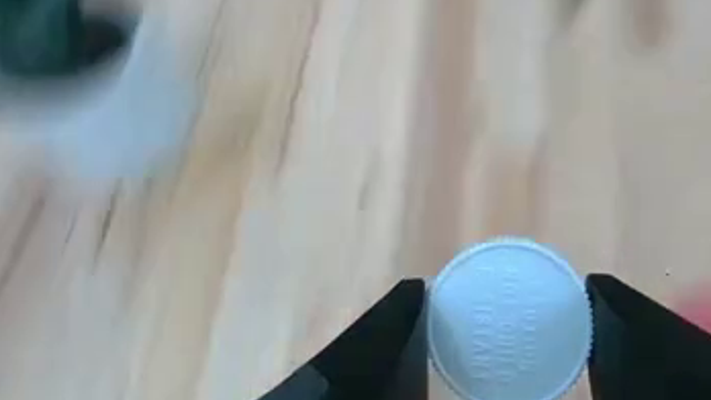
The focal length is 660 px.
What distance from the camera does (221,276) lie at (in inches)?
15.19

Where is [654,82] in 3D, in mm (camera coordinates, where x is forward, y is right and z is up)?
(406, 194, 76)

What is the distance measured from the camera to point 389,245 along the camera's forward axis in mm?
378

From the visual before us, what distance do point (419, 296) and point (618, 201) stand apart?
0.307 metres

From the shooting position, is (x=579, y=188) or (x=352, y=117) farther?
(x=352, y=117)

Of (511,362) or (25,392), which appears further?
(25,392)

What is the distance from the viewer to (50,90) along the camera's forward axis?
37.2cm

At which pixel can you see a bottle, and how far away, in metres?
(507, 325), 0.100 metres

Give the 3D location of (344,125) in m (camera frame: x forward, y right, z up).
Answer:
(0.427, -0.006, 0.048)

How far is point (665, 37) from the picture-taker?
42.3cm

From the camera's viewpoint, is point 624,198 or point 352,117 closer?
point 624,198

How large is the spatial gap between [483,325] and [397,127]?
32.5cm

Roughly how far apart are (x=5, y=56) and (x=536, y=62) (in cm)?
30.1

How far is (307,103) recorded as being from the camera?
1.446 feet

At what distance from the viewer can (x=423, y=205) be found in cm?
38.8

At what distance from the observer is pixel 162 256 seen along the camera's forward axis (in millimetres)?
398

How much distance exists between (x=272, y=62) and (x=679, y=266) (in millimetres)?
293

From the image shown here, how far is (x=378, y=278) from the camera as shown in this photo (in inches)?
14.52
